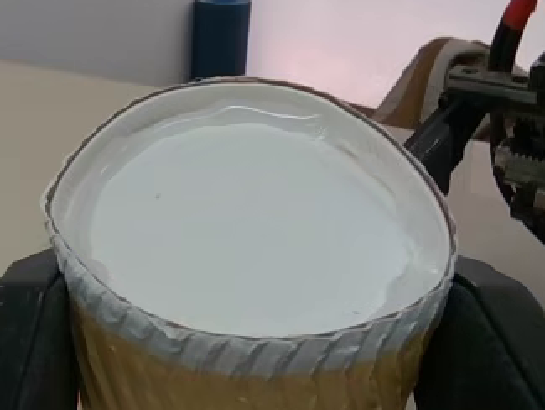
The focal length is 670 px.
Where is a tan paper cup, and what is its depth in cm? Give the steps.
Pixel: (254, 244)
Edges: (83, 370), (437, 315)
Size in the image = sqrt((437 - 83)**2 + (370 - 315)**2) = 358 px
Physical size ~ 4.4 cm
Distance = focal length * physical size / size in the image = 670 * 4.4 / 358 = 8.2 cm
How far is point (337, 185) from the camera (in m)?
0.096
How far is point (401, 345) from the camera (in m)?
0.078
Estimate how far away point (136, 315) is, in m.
0.073
